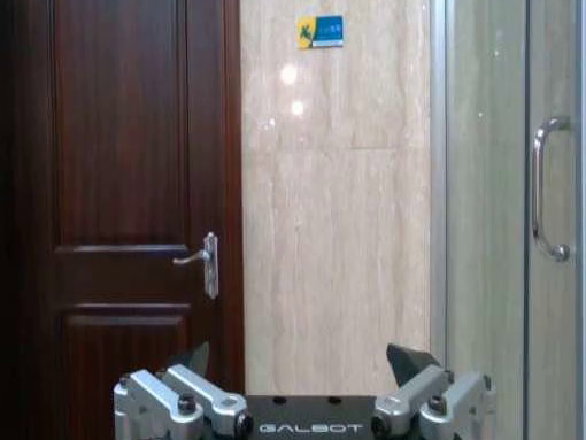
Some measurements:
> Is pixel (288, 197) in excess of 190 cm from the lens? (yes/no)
No.
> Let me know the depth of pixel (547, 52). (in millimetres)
Looks like 568 mm.
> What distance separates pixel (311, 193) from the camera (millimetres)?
The depth is 1001 mm.
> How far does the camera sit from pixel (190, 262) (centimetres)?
Maybe 111.0 cm.
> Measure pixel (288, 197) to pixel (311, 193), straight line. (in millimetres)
Somewhere around 62 mm.
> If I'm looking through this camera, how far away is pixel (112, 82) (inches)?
That's 44.5 in.
